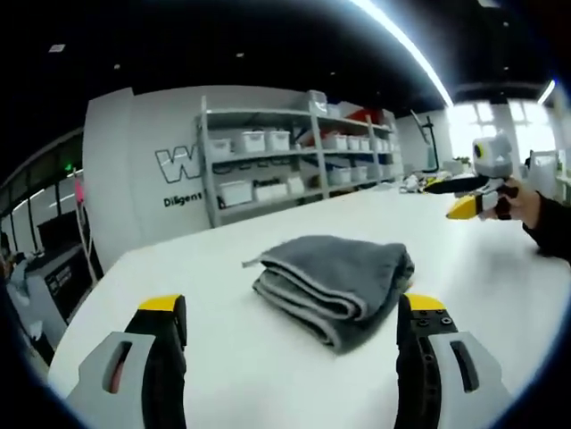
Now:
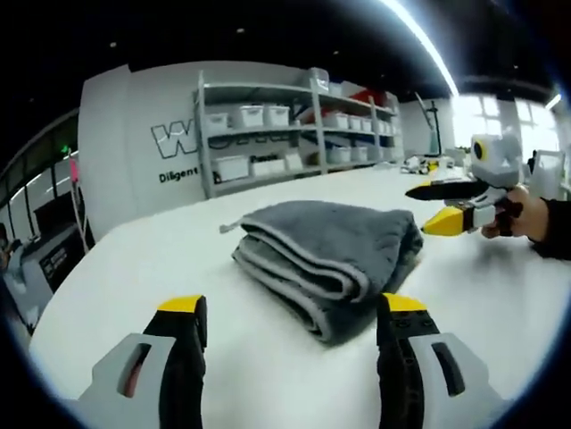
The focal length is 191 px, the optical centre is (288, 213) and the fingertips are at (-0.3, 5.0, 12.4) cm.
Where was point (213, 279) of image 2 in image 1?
[239, 308]
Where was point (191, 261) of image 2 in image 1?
[214, 292]
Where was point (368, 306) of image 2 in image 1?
[368, 322]
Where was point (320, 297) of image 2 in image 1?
[331, 318]
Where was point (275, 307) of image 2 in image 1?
[294, 327]
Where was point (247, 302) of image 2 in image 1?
[272, 326]
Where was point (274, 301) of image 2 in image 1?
[294, 323]
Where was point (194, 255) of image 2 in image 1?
[216, 286]
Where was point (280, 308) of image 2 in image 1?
[299, 329]
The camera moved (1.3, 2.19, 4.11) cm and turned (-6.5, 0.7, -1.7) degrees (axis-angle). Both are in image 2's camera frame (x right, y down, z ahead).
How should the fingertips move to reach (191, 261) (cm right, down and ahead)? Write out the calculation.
Match in image 1: (214, 292)
Lens distortion: too large to triangulate
Estimated depth ≈ 26.2 cm
Right of the camera ≈ -15.2 cm
Down from the camera ≈ 7.5 cm
From the fingertips = (right, down, depth) - fingertips = (-15.2, 7.5, 26.2) - (-0.3, 5.0, 12.4) = (-14.9, 2.5, 13.8) cm
Is that point where the fingertips would close? no
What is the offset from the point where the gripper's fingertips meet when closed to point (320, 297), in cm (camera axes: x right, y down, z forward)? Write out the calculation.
Match in image 1: (331, 318)
Lens distortion: too large to triangulate
Estimated depth ≈ 13.7 cm
Right of the camera ≈ 2.5 cm
Down from the camera ≈ 6.5 cm
From the fingertips = (right, down, depth) - fingertips = (2.5, 6.5, 13.7) - (-0.3, 5.0, 12.4) = (2.8, 1.5, 1.3) cm
Is that point where the fingertips would close? maybe
